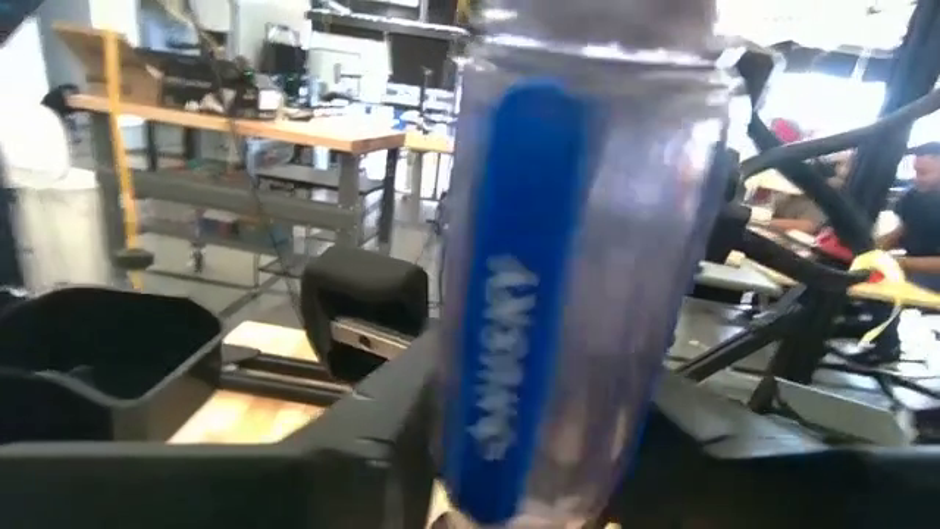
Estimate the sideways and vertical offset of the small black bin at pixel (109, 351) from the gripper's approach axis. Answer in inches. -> Go 9.4in to the left and 3.7in down.
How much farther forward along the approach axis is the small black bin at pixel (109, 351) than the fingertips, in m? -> Approximately 0.163m.
